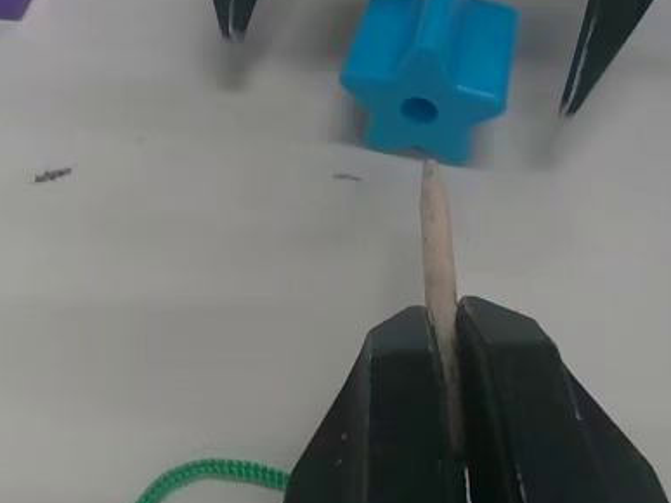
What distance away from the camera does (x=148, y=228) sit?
0.14 metres

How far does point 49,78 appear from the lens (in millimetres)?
164

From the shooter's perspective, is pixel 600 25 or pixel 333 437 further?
pixel 600 25

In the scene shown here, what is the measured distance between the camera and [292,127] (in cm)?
15.5

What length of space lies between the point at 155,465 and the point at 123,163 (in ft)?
0.22

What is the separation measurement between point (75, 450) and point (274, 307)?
4.2 centimetres

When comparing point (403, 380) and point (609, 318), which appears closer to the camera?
point (403, 380)

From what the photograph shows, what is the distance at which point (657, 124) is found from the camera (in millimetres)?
154

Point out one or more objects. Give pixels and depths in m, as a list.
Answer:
- blue block (425, 84): 0.131 m

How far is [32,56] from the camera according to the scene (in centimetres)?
16.8

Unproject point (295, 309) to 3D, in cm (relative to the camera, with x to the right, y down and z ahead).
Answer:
(-0.7, 1.1, 13.1)

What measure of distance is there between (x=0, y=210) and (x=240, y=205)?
0.05m

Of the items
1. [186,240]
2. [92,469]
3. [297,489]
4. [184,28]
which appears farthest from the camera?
[184,28]

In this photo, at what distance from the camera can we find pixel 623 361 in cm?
12.4

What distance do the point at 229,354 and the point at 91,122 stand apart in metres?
0.07

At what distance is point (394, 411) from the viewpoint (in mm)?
69

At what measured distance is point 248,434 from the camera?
0.389 feet

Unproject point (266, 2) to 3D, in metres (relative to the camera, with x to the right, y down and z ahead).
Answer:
(-0.017, -0.063, 0.176)
